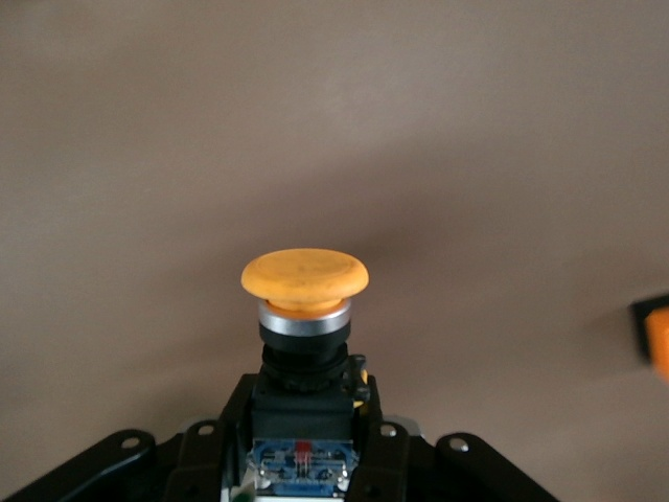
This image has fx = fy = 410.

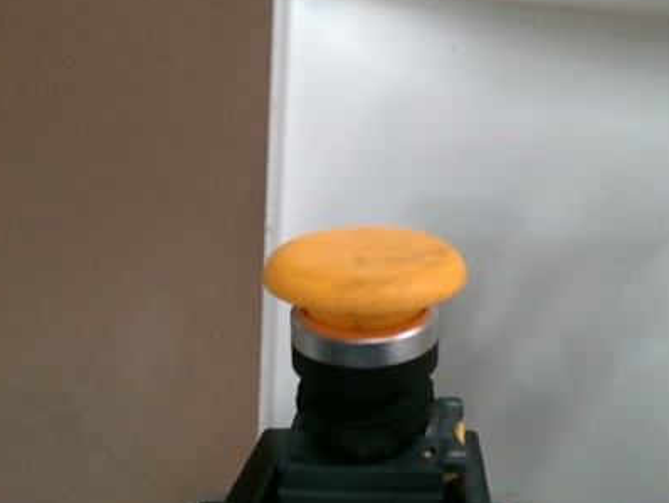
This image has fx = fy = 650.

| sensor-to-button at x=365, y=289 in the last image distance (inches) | 5 |
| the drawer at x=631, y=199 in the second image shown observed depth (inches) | 8 |
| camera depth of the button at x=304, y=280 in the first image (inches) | 5 |
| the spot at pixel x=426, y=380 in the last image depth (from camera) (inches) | 5 |
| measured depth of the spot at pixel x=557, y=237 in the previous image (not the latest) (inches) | 18 |
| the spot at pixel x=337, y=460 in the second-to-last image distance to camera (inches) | 5 |
